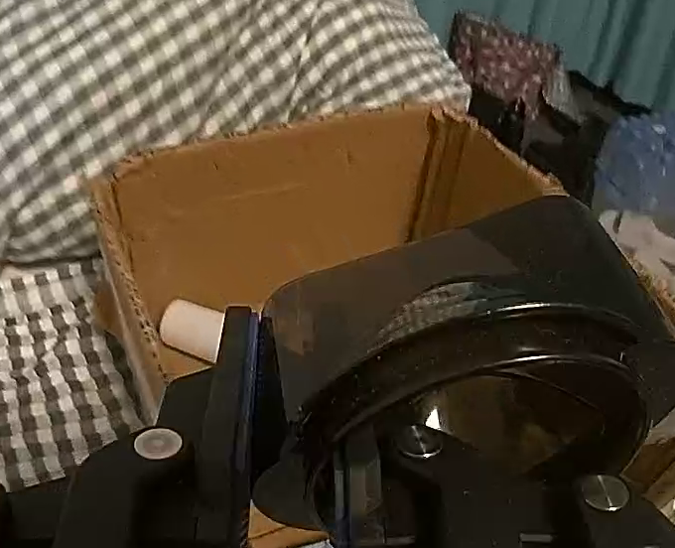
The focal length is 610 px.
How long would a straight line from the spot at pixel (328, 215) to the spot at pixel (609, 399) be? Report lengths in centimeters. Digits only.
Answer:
32.0
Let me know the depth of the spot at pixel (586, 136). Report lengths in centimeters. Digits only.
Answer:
184.5
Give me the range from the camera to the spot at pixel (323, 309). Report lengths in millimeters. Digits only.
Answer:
104
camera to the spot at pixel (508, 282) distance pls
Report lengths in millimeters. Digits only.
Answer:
95
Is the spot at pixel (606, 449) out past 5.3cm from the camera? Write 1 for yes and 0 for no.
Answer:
1
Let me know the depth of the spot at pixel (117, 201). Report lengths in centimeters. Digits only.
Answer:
31.8
